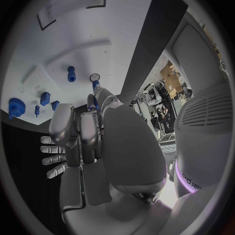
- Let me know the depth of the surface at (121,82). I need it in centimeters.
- about 18.2 cm
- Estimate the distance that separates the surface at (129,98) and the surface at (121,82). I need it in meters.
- about 0.147 m
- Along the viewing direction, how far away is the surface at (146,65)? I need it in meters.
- about 0.149 m
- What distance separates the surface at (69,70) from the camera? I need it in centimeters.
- about 8.1 cm
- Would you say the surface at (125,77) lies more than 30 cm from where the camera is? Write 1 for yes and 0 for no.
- 0
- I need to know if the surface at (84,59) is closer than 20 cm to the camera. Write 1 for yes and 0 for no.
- 1
